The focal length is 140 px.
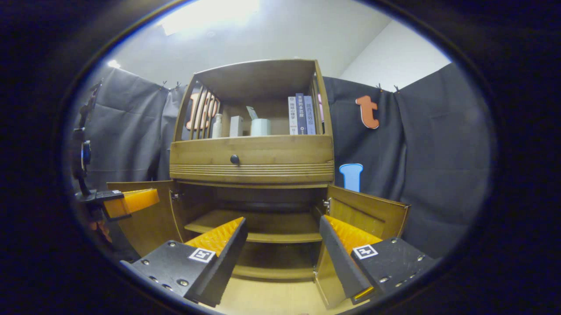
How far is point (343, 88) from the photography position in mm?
861

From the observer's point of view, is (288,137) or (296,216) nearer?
(288,137)

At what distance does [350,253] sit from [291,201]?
1.865ft

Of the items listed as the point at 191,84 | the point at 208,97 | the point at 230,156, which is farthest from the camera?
the point at 208,97

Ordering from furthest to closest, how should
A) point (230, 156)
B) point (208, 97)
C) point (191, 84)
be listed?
point (208, 97) → point (191, 84) → point (230, 156)

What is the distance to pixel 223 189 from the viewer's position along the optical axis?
0.638 metres

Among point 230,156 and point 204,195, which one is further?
point 204,195

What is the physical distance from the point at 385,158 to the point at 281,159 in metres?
0.748

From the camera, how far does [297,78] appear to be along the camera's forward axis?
59.6cm

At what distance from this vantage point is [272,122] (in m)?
0.734

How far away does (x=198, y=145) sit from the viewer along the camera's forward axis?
14.31 inches

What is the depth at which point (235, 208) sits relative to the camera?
2.054 feet

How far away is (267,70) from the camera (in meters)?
0.538

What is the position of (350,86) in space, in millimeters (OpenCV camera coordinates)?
(541, -653, 862)

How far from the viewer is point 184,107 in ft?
1.445

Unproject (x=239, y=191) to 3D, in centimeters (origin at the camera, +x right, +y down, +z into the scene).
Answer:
(-19.6, 16.8, 63.4)

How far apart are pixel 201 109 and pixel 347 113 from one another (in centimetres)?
85.9

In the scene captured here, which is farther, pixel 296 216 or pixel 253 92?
pixel 253 92

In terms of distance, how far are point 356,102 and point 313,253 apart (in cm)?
107.4

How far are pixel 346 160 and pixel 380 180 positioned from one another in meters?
0.265

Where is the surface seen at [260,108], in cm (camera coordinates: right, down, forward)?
(-12.0, -34.3, 75.6)

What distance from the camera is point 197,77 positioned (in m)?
0.509

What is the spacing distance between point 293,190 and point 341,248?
553 mm
